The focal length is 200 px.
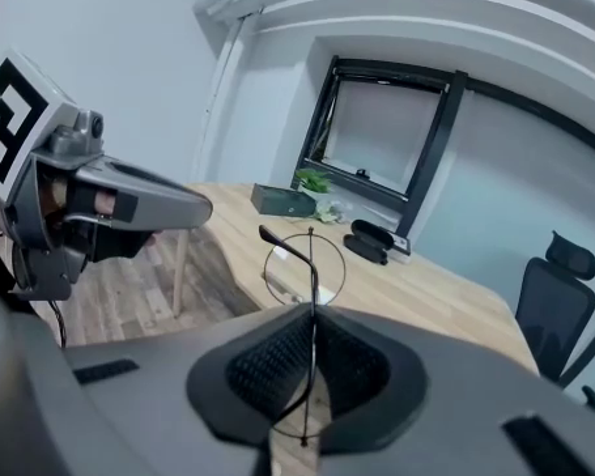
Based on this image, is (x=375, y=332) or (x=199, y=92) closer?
(x=375, y=332)

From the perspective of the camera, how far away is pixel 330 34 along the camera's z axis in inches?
33.72

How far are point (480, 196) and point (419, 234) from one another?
46.2 centimetres

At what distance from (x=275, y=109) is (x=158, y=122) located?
3.651 feet

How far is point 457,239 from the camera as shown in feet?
3.348

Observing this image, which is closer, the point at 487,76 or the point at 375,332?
the point at 375,332

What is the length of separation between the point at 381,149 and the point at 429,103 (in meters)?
0.471

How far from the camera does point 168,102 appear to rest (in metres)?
1.364

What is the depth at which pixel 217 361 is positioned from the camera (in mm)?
63

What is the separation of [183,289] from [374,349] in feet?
4.688

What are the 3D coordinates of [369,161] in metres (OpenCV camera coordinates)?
(0.541, -0.576, 1.352)

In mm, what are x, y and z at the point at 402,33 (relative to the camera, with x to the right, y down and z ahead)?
(536, -1084, 624)

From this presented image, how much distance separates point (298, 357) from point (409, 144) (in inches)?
57.47

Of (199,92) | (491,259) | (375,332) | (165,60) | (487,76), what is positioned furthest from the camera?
(199,92)

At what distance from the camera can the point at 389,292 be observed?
504 millimetres

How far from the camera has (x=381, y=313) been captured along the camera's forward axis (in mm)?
423

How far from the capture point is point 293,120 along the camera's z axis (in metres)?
1.229

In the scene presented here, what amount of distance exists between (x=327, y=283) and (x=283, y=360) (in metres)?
0.400

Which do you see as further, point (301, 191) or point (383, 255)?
point (301, 191)

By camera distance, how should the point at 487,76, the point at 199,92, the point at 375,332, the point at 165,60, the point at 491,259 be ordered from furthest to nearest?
the point at 199,92, the point at 165,60, the point at 491,259, the point at 487,76, the point at 375,332

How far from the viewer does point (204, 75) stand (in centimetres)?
141.1

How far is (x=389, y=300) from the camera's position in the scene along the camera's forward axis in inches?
18.66

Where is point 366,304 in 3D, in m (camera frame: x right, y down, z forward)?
(0.159, 0.159, 0.442)
